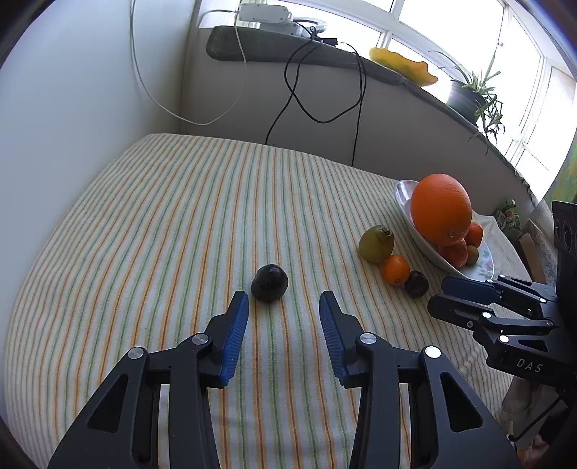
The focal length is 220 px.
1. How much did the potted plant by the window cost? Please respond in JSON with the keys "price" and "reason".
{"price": null, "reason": "The photo does not show what the plant cost."}
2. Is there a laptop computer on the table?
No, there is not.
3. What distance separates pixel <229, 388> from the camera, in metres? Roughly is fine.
0.10 m
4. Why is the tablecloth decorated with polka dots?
The tablecloth is decorated with stripes rather than polka dots.
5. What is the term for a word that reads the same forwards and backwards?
Such a word is called a palindrome.
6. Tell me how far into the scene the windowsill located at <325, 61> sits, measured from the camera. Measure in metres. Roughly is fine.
0.33 m
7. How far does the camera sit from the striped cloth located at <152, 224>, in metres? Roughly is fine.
0.16 m
